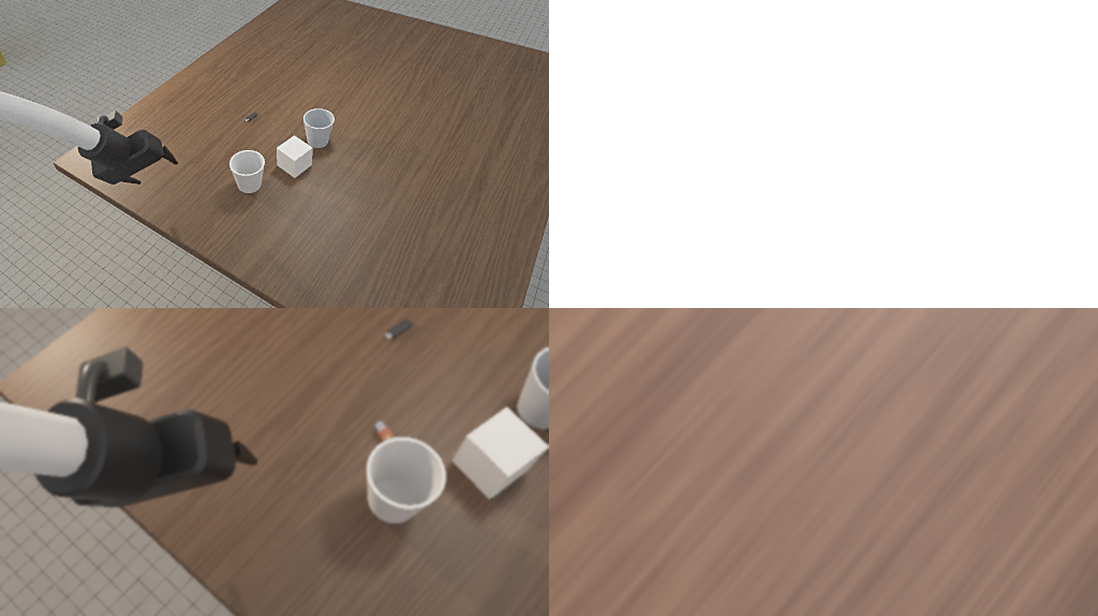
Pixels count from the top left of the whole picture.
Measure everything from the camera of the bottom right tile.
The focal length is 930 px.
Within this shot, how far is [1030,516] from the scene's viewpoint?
0.867 feet

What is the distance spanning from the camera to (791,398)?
230 millimetres

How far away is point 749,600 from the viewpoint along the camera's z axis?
0.746ft

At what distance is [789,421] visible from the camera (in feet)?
0.75

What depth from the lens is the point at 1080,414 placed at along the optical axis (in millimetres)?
271
